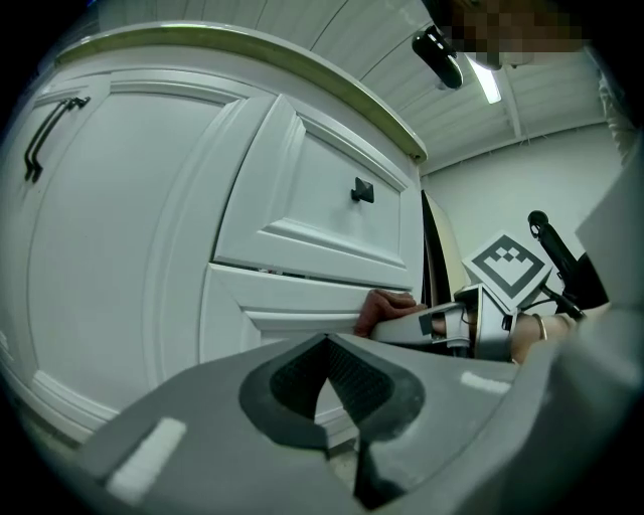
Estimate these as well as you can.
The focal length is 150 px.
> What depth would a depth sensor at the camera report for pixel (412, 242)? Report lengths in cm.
25.8cm
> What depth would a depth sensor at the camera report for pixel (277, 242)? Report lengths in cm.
13.2cm
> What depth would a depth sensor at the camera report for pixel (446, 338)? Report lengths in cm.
10.6cm
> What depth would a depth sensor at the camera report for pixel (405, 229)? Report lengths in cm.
24.8cm
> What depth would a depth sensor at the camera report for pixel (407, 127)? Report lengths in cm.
25.4cm
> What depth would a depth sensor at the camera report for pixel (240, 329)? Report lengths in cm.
10.9cm
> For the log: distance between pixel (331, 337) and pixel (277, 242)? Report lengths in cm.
9.0cm
